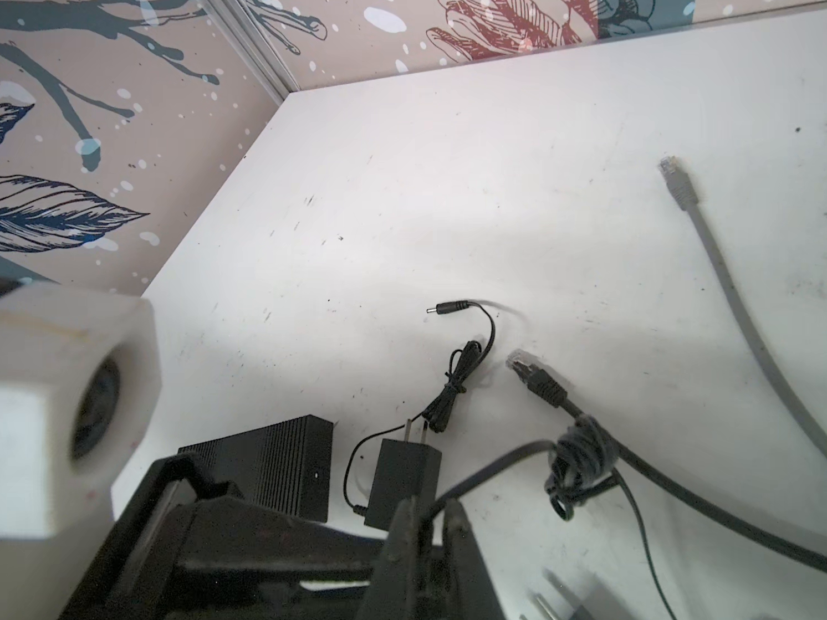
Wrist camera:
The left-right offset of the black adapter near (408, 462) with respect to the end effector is 1.2 cm left.
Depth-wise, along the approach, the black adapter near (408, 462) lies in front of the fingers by 10.4 cm.
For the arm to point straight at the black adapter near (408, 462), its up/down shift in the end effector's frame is 9.8 cm down.
